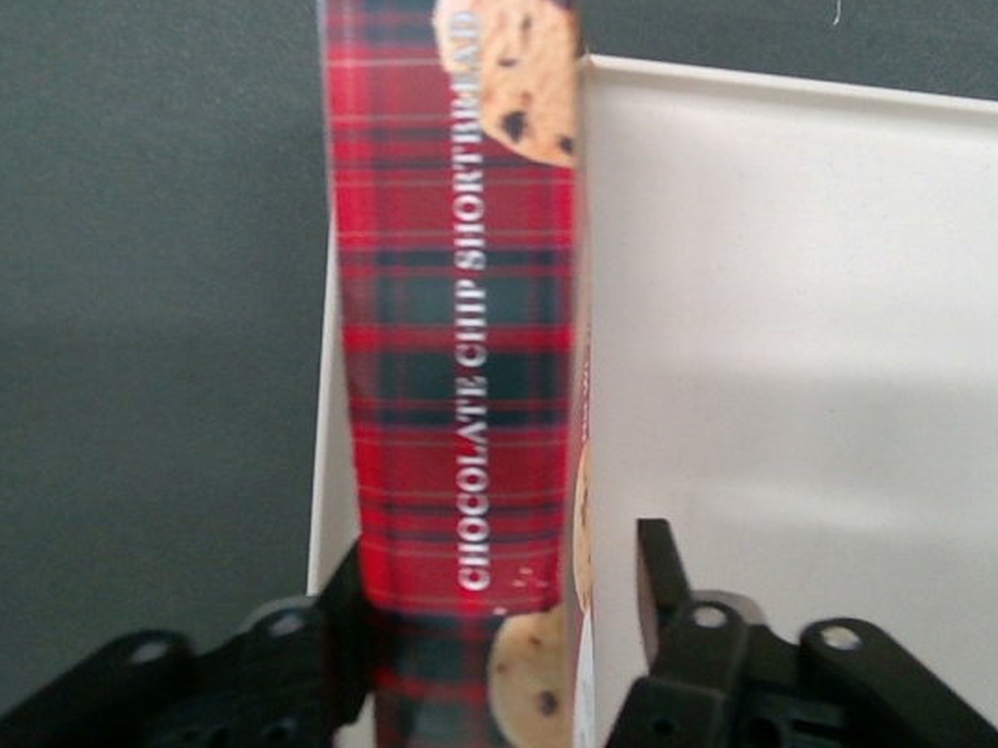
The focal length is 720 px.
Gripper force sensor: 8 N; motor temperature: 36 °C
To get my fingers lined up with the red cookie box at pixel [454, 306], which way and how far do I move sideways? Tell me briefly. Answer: From here, 0.4 cm to the left.
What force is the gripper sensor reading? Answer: The gripper force sensor reads 8 N.
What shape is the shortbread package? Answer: A long rectangular box
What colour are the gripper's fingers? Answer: The gripper's fingers are black.
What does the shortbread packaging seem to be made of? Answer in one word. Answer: Cardboard
